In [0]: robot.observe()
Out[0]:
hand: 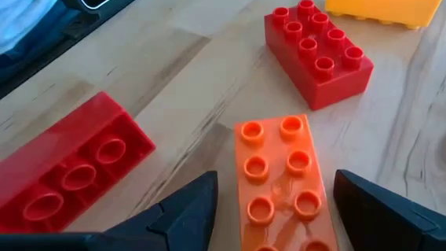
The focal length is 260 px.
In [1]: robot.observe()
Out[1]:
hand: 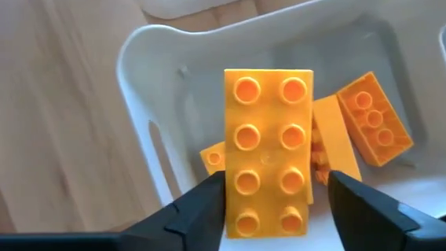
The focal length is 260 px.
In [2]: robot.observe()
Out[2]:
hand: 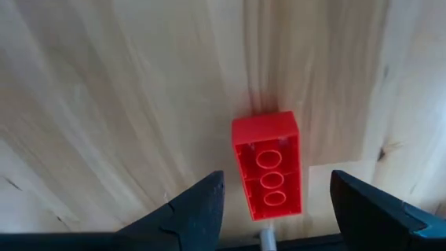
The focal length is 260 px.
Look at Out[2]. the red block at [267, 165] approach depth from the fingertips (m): 0.018
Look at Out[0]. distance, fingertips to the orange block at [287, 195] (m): 0.019
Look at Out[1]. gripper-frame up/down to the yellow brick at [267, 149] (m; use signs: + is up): +0.019
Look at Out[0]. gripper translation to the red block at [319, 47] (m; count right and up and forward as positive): +0.022, +0.054, +0.042
